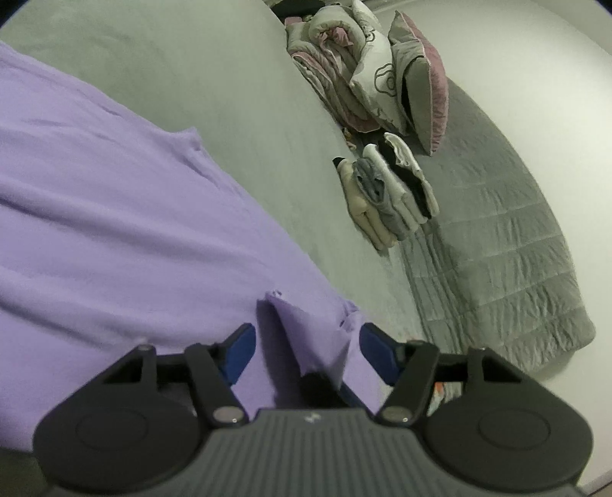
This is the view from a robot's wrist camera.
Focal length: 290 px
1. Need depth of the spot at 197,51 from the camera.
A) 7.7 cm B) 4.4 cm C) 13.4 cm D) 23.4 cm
D) 23.4 cm
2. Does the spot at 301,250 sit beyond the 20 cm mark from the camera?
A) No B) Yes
B) Yes
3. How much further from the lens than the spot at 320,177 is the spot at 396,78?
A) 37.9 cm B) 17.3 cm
A) 37.9 cm
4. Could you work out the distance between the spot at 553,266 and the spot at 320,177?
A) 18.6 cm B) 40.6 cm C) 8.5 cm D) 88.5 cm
D) 88.5 cm
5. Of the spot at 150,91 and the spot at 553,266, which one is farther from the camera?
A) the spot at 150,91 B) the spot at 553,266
B) the spot at 553,266
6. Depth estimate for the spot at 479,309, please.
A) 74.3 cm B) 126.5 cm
A) 74.3 cm
